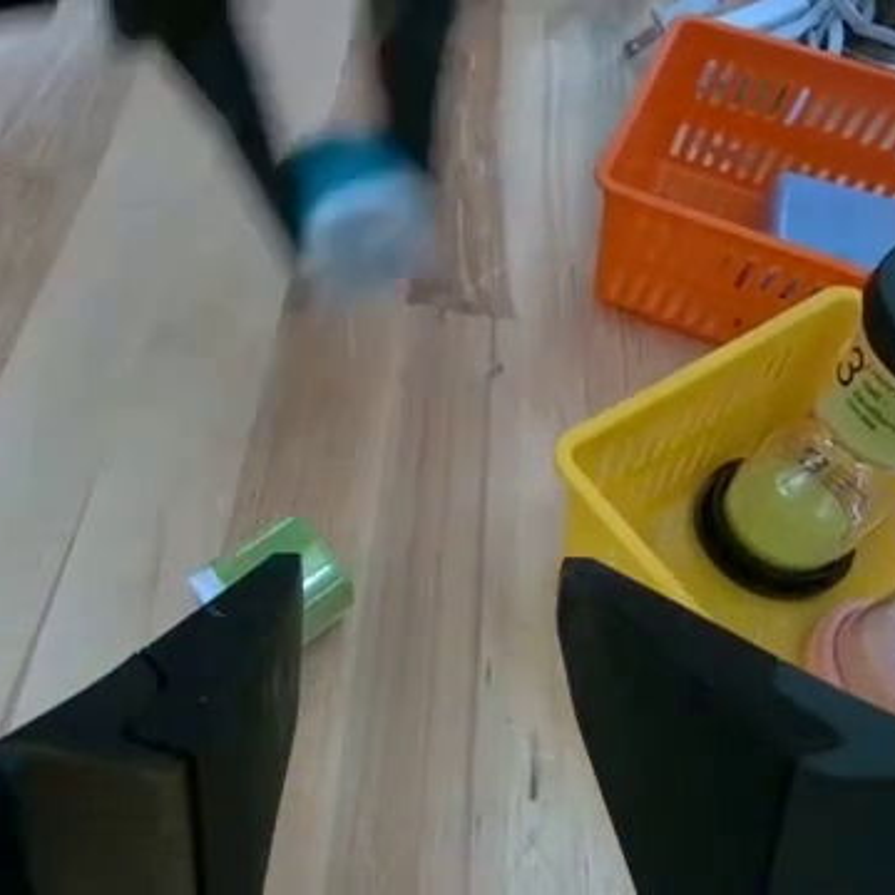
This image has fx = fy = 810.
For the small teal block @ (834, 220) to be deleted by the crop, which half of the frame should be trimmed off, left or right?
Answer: right
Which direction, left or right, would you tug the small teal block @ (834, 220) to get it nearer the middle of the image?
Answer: left
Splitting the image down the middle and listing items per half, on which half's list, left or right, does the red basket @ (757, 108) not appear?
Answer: left
